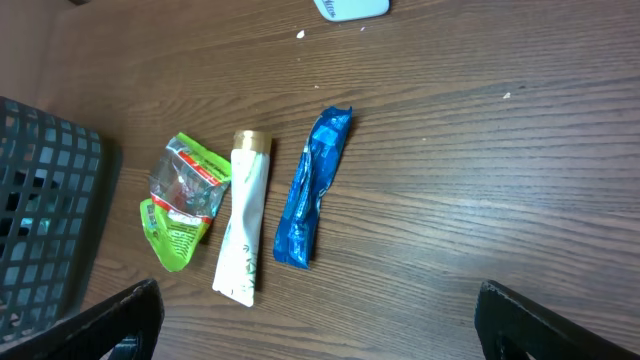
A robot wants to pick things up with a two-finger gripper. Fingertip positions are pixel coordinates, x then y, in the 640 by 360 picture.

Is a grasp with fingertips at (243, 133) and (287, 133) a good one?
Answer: No

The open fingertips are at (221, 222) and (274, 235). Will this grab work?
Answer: Yes

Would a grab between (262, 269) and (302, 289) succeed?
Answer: No

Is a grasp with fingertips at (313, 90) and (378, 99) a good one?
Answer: No

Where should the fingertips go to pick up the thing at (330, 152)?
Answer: [[289, 177], [332, 191]]

